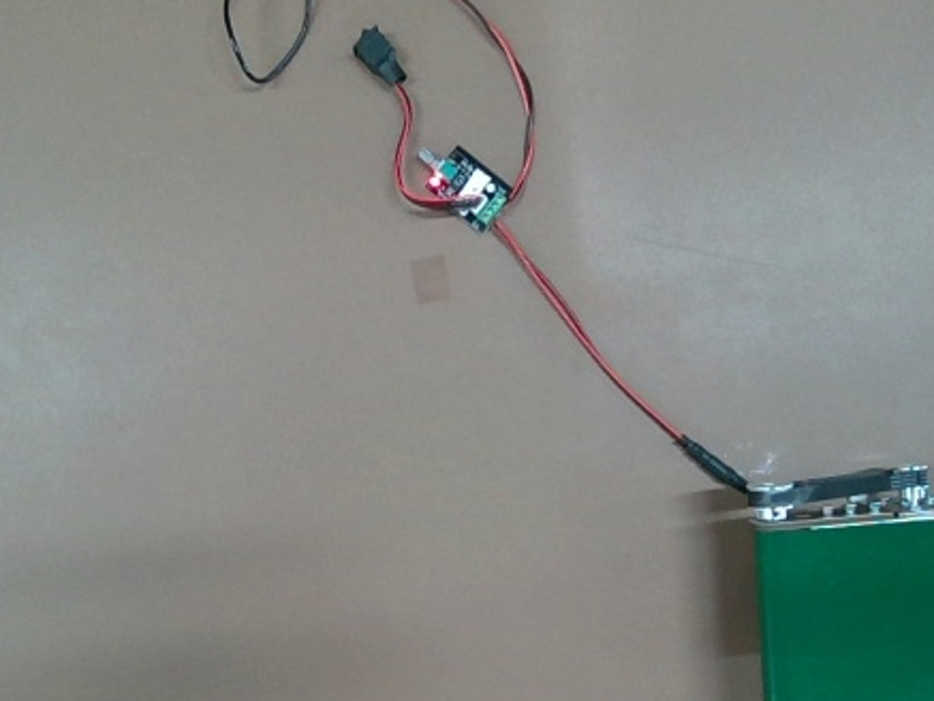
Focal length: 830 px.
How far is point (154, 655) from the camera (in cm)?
58.5
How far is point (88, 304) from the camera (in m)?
0.563
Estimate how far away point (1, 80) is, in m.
0.550
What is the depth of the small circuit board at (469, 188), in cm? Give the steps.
True size: about 6.2 cm
Endpoints: (430, 153), (498, 214)
Size in the image = sqrt((498 - 430)^2 + (214 - 153)^2) = 91 px
Distance = focal length * true size / size in the image = 830 * 6.2 / 91 = 56.5 cm
